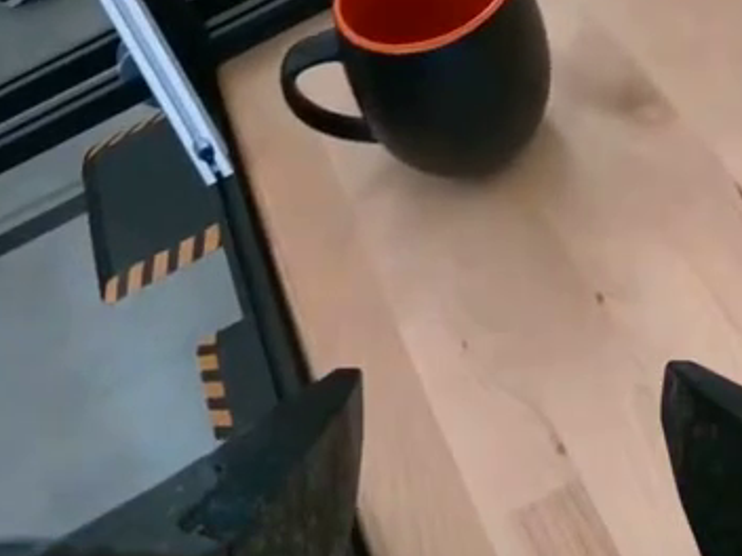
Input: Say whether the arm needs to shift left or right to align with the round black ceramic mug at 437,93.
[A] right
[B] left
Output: [B]
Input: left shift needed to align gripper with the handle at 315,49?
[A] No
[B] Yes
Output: [B]
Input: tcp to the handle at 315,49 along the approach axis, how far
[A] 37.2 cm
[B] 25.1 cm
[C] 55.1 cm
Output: [B]
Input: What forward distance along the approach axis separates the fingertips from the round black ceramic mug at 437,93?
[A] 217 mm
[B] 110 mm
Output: [A]
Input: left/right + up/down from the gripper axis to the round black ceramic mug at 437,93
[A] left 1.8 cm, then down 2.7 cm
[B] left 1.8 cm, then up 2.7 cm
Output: [B]
